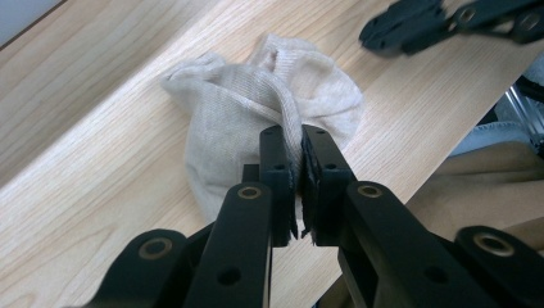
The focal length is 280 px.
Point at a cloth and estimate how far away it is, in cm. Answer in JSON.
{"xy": [254, 100], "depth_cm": 11.1}
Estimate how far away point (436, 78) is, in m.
0.198
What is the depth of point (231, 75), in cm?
11.6
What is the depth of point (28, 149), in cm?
13.6
